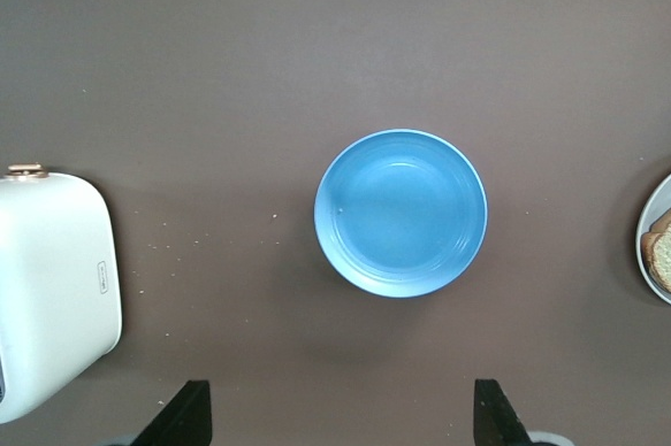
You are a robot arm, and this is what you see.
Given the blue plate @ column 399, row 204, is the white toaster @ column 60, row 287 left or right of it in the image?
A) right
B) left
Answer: B)
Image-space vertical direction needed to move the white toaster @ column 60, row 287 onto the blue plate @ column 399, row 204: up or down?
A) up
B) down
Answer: A)
